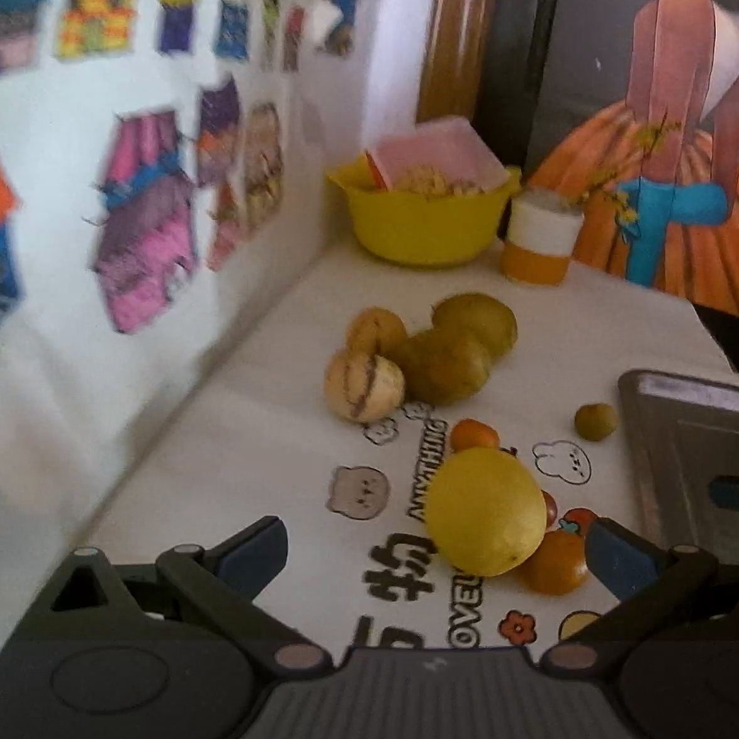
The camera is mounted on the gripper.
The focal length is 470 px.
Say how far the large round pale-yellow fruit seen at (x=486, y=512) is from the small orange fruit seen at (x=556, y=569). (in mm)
48 mm
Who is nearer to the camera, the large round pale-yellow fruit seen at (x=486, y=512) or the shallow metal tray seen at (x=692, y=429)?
The large round pale-yellow fruit
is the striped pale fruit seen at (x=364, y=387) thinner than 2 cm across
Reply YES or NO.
NO
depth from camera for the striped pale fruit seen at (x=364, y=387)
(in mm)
265 mm
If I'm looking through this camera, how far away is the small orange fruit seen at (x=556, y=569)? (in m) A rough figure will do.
0.20 m
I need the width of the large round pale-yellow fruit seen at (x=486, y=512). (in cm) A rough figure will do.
5 cm
